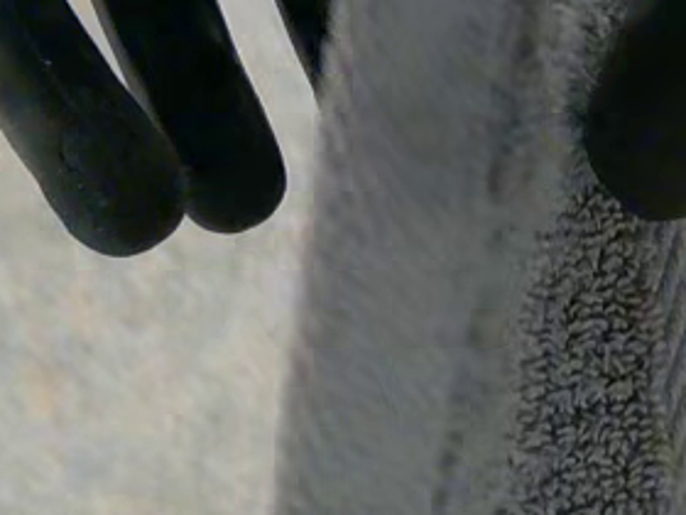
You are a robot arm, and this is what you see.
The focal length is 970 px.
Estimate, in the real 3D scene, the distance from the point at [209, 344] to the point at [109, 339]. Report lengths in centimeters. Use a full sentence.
The vector from the point at [209, 344] to the point at [109, 339] has a length of 6.6 cm.
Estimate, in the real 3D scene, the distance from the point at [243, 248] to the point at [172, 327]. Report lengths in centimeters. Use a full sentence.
The vector from the point at [243, 248] to the point at [172, 327] has a length of 7.2 cm.
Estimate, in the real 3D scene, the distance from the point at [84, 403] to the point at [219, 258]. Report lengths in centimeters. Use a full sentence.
The vector from the point at [84, 403] to the point at [219, 258] has a length of 12.9 cm.
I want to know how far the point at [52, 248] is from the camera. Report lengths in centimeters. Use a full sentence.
Relative to the camera, the point at [52, 248] sits at a depth of 63.3 cm.
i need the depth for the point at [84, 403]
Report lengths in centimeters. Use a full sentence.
In camera coordinates, the point at [84, 403] has a depth of 63.8 cm.
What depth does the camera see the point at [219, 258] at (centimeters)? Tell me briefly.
The depth of the point at [219, 258] is 66.7 cm.
